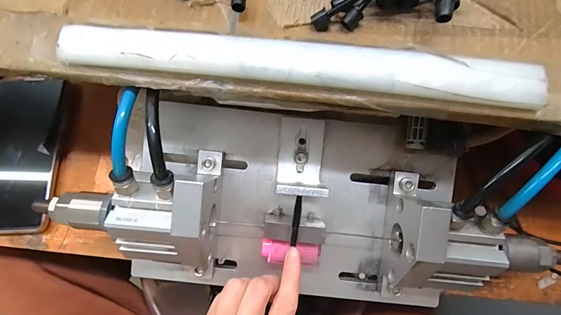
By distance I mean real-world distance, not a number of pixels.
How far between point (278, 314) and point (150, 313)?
289 mm

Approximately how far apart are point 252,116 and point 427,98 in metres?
0.14

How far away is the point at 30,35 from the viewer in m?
0.20

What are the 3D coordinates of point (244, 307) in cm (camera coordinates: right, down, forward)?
(-2.4, 10.2, 20.8)

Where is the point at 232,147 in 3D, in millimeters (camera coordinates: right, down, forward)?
(-42, -8, 271)

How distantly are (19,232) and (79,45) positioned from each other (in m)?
0.22

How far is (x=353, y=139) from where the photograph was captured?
0.887ft

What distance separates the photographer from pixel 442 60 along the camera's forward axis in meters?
0.18

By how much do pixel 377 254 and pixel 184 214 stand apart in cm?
17.2

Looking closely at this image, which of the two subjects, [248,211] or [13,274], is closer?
[248,211]

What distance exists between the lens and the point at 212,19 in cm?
20.8

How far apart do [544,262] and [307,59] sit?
232 millimetres

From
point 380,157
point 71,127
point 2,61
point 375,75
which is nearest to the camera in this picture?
point 375,75

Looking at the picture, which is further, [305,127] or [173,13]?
[305,127]

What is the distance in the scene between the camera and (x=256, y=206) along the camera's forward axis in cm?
27.2

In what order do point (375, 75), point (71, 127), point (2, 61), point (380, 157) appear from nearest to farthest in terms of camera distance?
point (375, 75) → point (2, 61) → point (380, 157) → point (71, 127)

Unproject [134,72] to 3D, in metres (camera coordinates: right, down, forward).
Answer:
(-0.092, -0.053, 0.195)

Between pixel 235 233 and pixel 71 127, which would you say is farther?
pixel 71 127

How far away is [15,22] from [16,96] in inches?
6.75

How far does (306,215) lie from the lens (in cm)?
27.1

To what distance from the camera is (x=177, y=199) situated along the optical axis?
8.07 inches

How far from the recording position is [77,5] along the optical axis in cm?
21.3

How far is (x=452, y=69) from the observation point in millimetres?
176
